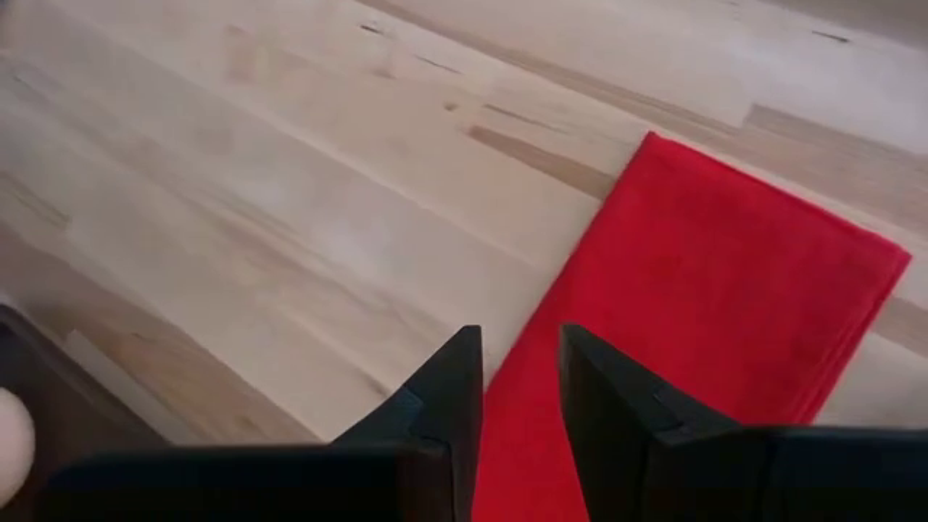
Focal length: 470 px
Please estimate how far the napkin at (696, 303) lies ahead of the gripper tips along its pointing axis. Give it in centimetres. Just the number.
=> 8.8
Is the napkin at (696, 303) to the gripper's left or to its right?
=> right
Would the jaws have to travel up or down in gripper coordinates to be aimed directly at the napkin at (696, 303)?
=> down
